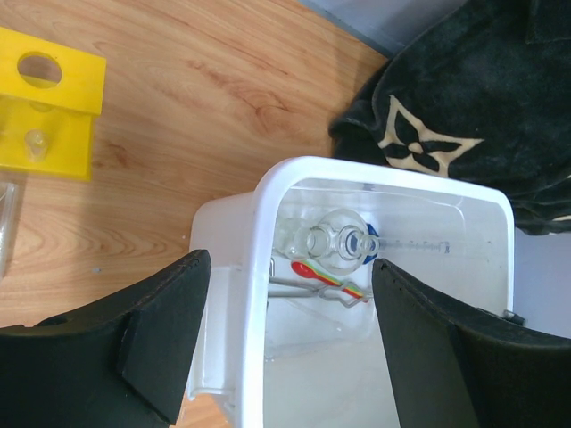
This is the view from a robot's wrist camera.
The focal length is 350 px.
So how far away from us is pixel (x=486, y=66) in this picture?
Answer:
14 inches.
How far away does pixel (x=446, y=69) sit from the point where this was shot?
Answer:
16 inches.
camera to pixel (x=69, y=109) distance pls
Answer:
9 inches.
